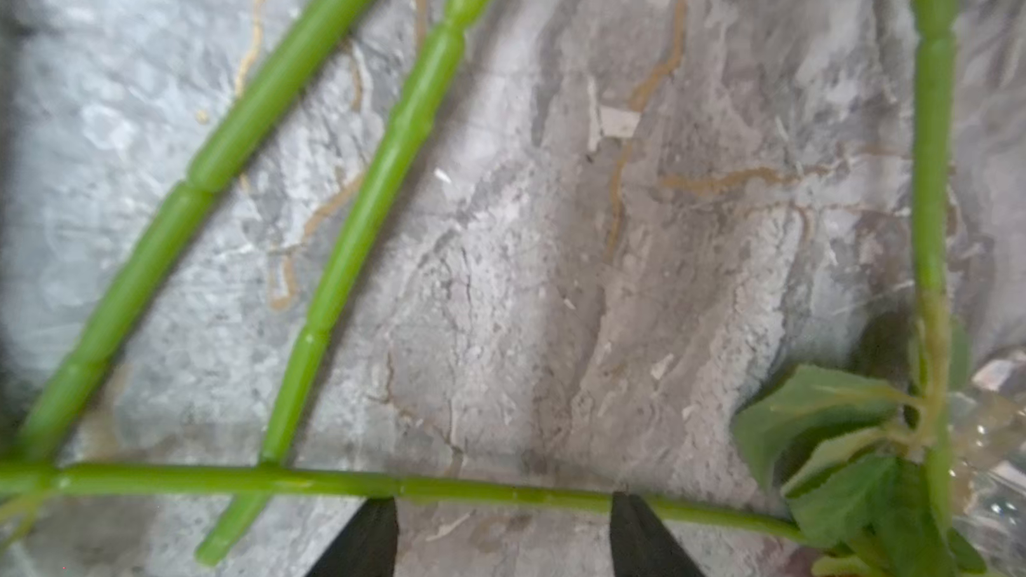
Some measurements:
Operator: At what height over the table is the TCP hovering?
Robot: Roughly 15 mm
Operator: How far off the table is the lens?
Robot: Roughly 77 mm
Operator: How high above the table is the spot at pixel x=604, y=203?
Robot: Roughly 0 mm
